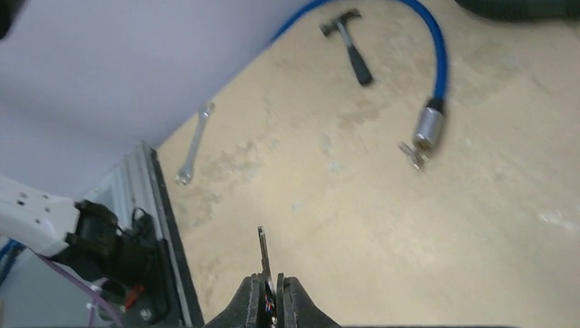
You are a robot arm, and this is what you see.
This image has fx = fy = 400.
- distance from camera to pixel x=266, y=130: 24.6 inches.
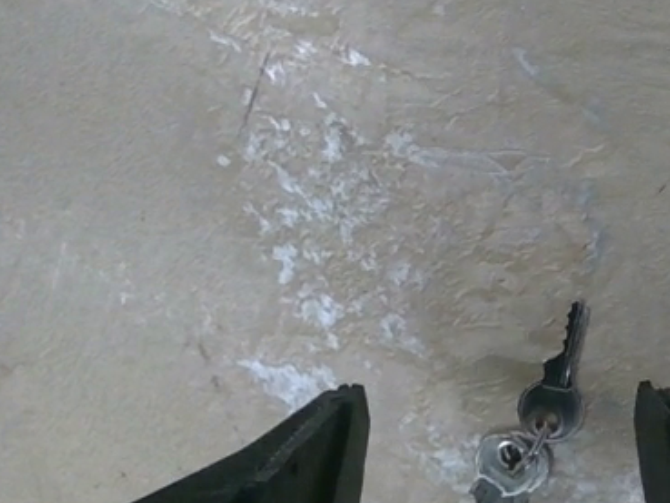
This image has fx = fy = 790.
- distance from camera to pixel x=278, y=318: 7.7 inches.
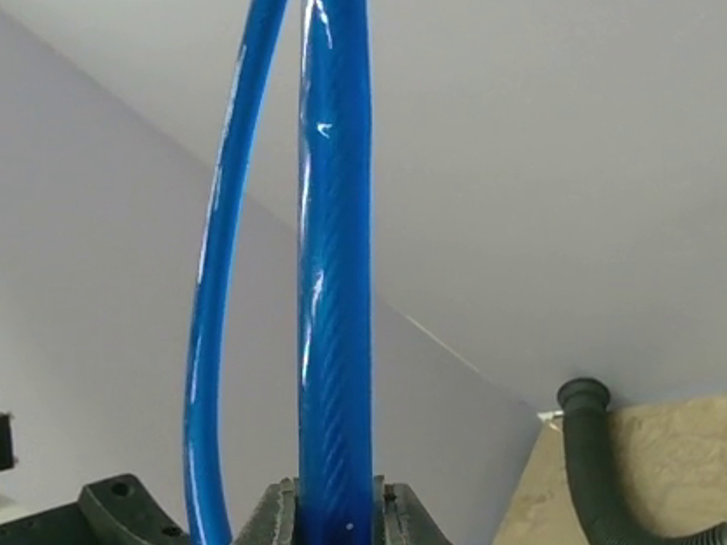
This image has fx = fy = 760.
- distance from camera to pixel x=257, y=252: 33.0 inches.
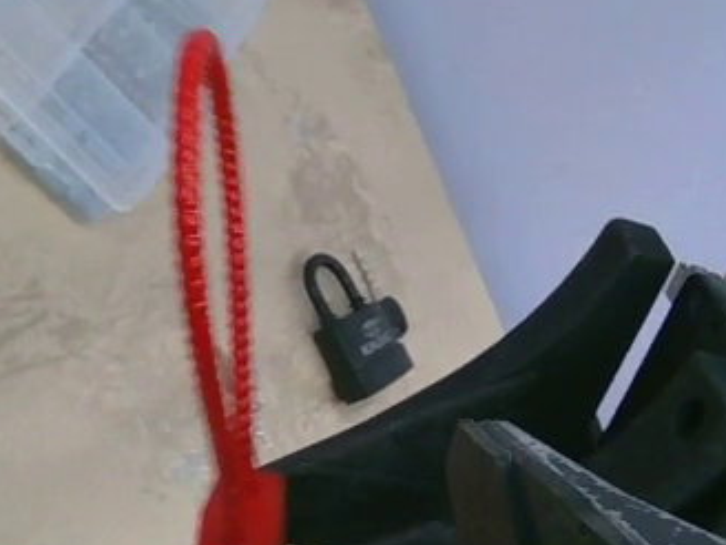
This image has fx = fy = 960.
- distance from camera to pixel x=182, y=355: 19.1 inches.
